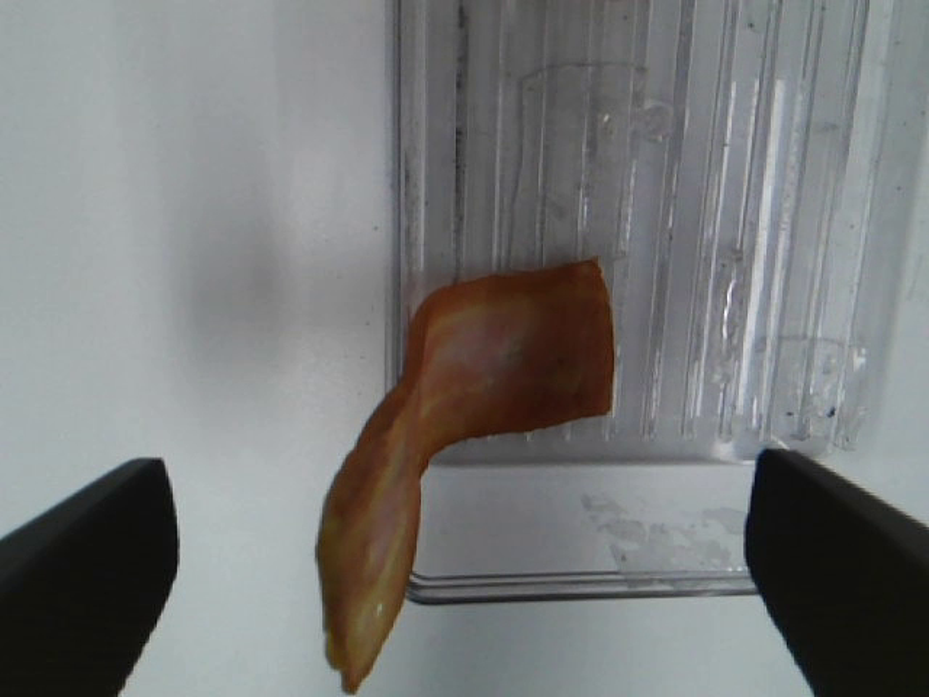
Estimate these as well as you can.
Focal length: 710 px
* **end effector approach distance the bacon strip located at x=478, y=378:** 0.067 m
